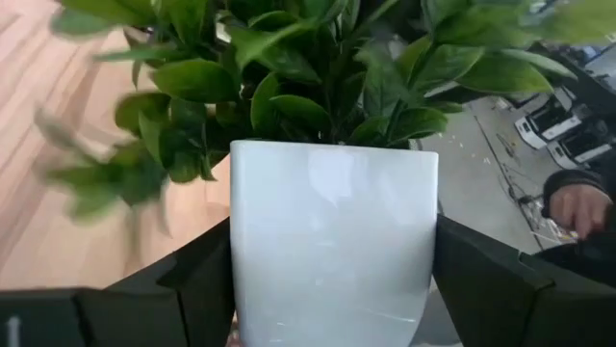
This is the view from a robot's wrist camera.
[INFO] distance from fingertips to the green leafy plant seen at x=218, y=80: 6cm
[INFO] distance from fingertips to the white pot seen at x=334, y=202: 3cm
